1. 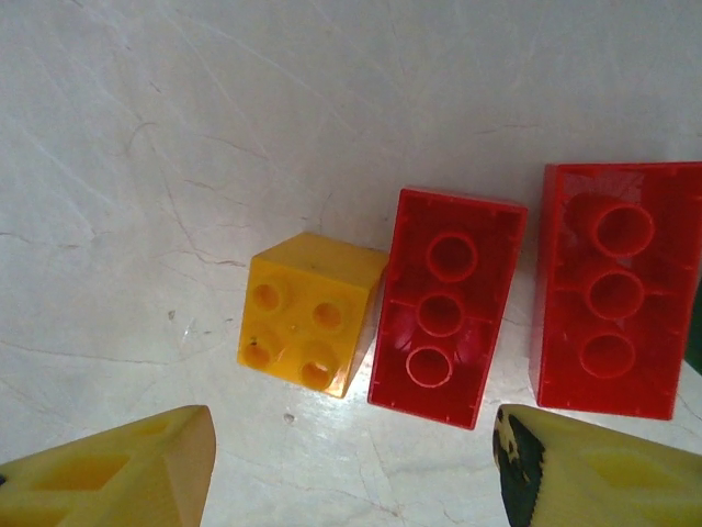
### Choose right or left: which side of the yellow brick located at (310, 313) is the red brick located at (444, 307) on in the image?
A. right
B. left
A.

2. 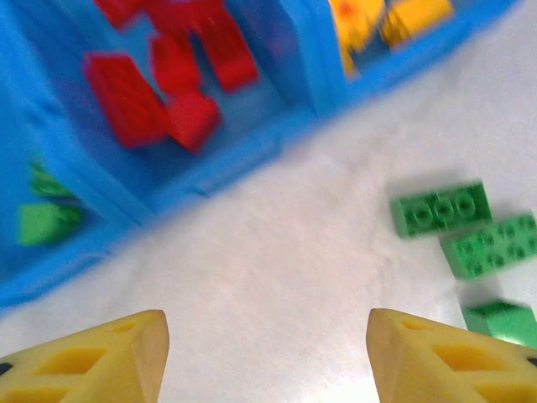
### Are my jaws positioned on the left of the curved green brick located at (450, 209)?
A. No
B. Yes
B.

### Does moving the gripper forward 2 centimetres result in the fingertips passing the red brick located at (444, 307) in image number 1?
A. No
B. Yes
A.

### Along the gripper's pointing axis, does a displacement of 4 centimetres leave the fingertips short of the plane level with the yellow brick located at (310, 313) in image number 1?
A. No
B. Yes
A.

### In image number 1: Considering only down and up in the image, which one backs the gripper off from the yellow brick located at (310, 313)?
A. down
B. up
A.

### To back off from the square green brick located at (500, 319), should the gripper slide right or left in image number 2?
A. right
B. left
B.

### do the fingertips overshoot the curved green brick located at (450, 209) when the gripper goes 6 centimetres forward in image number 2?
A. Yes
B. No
B.

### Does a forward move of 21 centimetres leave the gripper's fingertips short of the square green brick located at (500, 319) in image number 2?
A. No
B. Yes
A.

